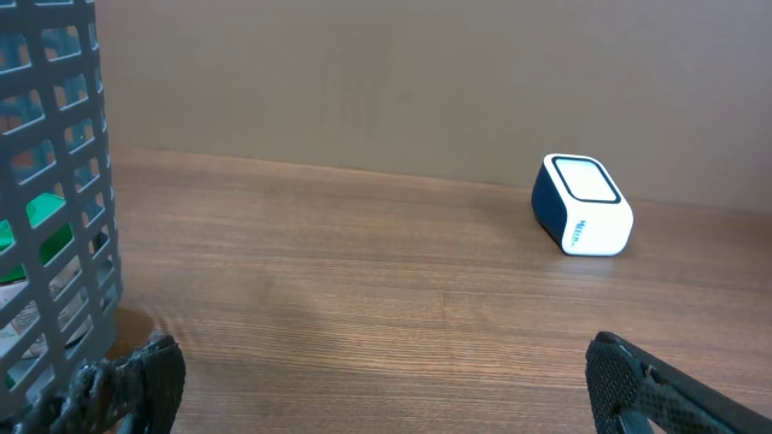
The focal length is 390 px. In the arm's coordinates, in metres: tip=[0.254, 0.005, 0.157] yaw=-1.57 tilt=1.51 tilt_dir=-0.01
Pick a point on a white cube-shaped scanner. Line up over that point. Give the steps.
White cube-shaped scanner: pixel (583, 211)
Going straight down, the gripper lands: below the image
Offset right in the image ≈ 0.245 m
Offset up in the image ≈ 0.335 m
Image right, in the arm's axes = (cos(yaw), sin(yaw)) = (cos(-1.57), sin(-1.57)) = (0.001, -1.000)
Image up, in the arm's axes = (-sin(yaw), cos(yaw)) = (1.000, 0.001)
Move = offset right · image right + offset up · image up = 0.245 · (0.001, -1.000) + 0.335 · (1.000, 0.001) = (0.335, -0.245) m
Target = tip + move = (0.254, 0.005) + (0.335, -0.245) = (0.589, -0.240) m
Distance to move = √(0.335² + (-0.245)²) = 0.415 m
Lined up before the move (within 0.02 m)? 0.415 ≥ 0.02, so no
